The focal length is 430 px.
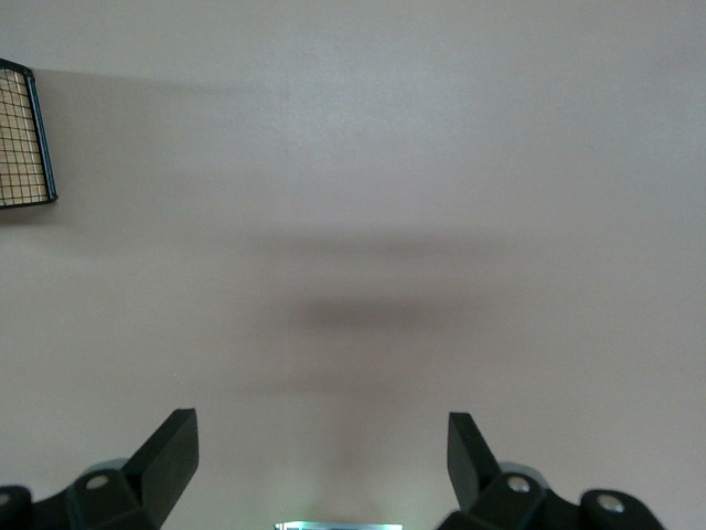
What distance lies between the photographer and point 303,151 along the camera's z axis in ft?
1.683

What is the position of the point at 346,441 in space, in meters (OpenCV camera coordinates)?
(-0.013, 0.246, 0.601)

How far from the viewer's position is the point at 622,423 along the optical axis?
23.26 inches

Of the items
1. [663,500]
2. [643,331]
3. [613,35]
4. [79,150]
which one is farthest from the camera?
[663,500]

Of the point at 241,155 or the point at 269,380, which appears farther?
the point at 269,380

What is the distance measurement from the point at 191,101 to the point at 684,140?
589 millimetres

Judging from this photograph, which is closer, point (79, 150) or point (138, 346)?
point (79, 150)

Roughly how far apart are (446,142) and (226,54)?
0.275m

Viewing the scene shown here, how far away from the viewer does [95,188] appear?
527 mm

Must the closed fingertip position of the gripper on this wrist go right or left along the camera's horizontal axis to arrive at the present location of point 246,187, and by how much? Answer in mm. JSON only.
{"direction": "left", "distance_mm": 123}

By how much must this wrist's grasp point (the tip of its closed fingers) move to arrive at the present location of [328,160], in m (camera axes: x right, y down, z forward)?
(-0.022, -0.187, 0.351)

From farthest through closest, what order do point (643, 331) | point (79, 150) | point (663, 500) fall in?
point (663, 500)
point (643, 331)
point (79, 150)

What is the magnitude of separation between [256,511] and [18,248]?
1.608 ft

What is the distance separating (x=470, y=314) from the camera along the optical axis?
557mm

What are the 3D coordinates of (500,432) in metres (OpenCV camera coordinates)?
(0.202, 0.232, 0.595)

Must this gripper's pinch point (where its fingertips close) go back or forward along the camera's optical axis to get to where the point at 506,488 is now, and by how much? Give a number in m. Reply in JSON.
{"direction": "back", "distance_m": 0.060}

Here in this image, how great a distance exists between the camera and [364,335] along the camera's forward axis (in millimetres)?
565

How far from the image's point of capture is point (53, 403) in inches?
23.41

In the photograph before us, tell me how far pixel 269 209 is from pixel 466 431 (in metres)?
0.439

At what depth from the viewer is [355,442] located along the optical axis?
0.601 metres

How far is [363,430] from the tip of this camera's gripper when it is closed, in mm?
465

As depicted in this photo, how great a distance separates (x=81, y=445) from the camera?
60.9 cm

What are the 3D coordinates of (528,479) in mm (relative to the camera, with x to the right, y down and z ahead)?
(44, 55, 108)

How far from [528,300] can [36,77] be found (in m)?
0.658

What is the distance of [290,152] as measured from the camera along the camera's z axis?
1.685 feet

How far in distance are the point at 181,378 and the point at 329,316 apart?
22.4cm
